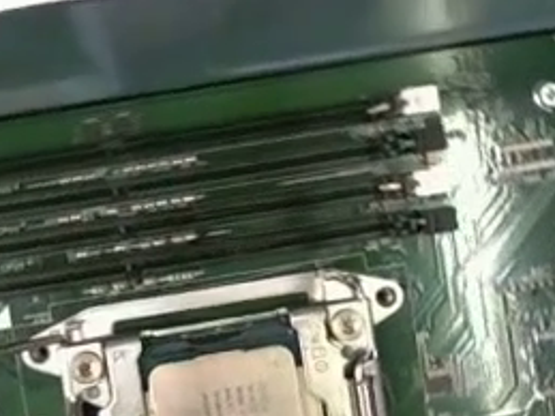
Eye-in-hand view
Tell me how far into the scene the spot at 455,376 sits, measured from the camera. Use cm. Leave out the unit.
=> 23.9
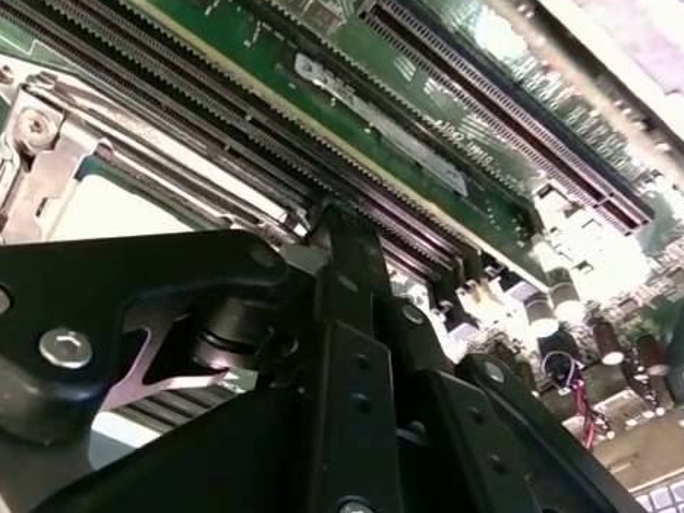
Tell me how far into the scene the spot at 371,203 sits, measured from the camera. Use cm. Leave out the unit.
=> 15.5
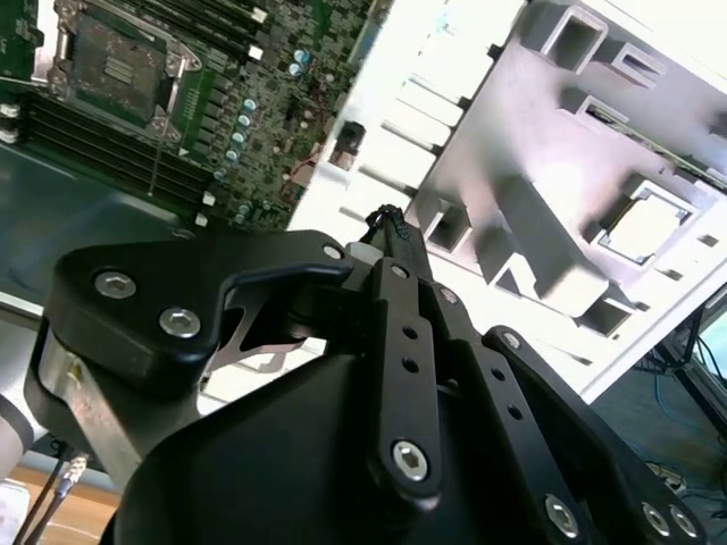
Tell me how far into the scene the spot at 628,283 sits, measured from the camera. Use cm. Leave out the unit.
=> 40.6
